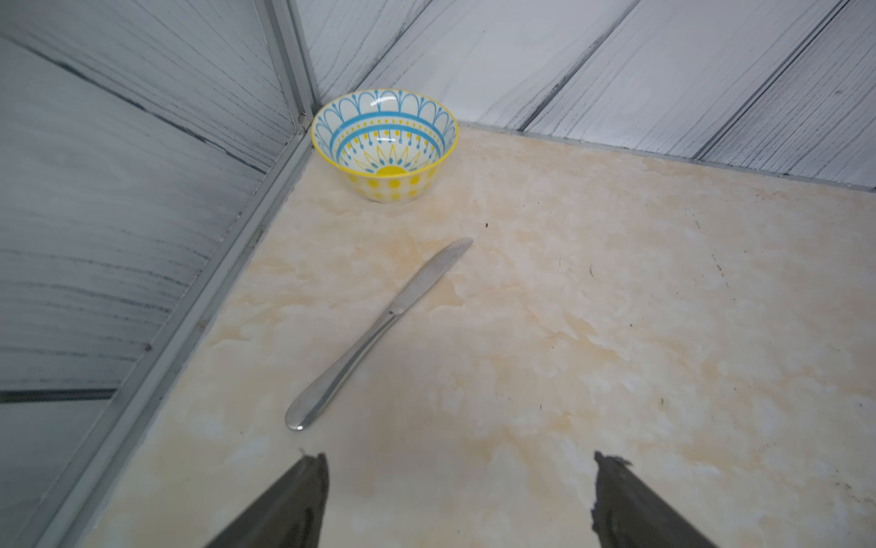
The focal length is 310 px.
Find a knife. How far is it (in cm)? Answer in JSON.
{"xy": [317, 394], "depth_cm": 18.9}
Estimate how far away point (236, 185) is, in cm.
31.5
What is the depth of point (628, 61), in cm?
31.0
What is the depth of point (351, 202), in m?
0.28
